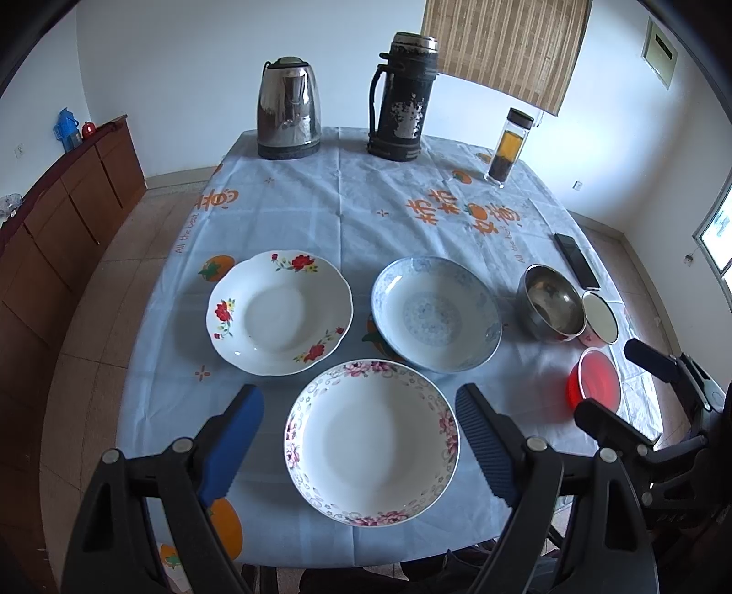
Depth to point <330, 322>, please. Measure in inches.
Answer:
12.9 in
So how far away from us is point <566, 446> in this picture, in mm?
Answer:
274 mm
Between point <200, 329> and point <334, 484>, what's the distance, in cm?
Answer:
24.8 cm
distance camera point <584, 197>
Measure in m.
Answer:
1.929 m
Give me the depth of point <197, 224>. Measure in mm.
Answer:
425 mm
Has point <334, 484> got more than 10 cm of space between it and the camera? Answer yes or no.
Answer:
yes
